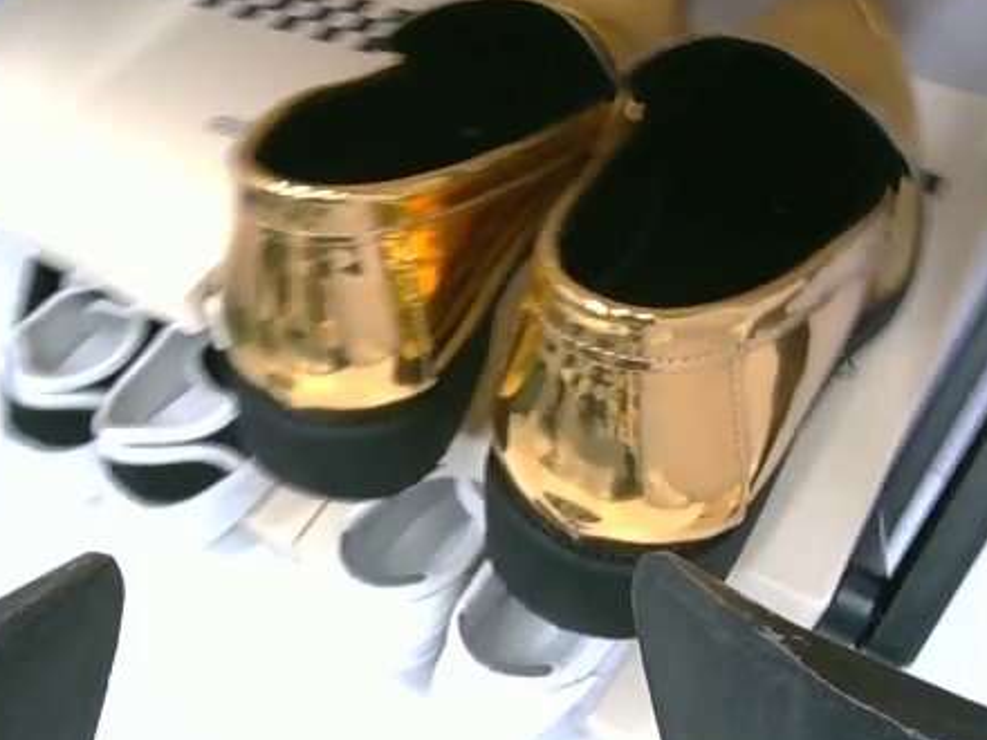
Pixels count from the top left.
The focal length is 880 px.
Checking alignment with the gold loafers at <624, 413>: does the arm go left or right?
From what I can see, right.
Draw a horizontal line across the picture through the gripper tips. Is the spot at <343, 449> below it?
No.
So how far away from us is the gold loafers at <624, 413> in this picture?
The depth is 19.3 cm.
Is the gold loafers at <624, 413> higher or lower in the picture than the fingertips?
In the picture, the gold loafers at <624, 413> appears higher than the fingertips.
